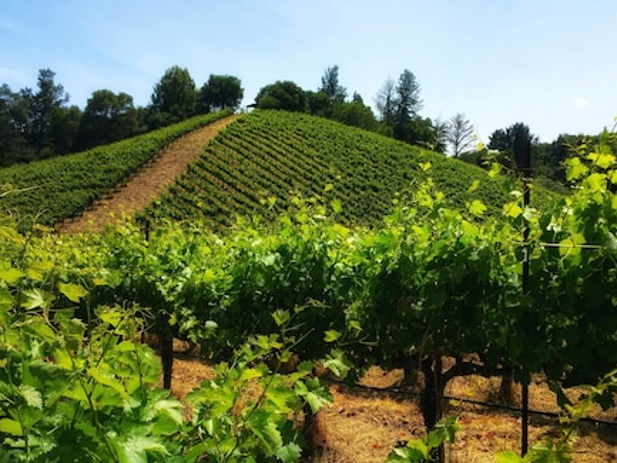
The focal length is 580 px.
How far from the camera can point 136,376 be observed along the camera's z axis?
1.72 m

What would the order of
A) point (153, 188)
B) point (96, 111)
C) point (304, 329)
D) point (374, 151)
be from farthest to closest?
point (96, 111)
point (374, 151)
point (153, 188)
point (304, 329)

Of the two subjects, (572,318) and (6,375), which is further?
(572,318)

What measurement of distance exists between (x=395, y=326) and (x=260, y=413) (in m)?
2.95

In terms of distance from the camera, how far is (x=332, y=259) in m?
5.20

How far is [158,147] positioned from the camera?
45985mm

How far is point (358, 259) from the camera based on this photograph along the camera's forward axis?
4.85m

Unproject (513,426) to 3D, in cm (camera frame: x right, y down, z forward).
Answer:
(241, 229, 672)

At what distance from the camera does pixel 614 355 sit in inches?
109

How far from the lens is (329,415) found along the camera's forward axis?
7558mm

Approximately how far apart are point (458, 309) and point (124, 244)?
6.29m

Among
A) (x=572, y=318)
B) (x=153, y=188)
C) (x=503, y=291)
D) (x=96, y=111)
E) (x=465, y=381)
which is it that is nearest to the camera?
(x=572, y=318)

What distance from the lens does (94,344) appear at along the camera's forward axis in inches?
71.6

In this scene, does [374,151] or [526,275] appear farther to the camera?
[374,151]

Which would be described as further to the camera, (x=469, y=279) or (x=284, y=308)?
(x=284, y=308)

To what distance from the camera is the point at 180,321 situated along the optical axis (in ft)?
21.6

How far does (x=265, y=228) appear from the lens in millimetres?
6886

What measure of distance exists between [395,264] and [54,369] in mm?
2997

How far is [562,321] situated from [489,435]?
3730 mm

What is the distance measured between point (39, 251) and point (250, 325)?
12.9 ft

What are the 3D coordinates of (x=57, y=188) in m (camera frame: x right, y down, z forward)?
(-16.40, -2.80, 39.22)

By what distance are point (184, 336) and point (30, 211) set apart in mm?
32374

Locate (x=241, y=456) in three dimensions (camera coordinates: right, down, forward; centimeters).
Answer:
(-20, 68, 178)
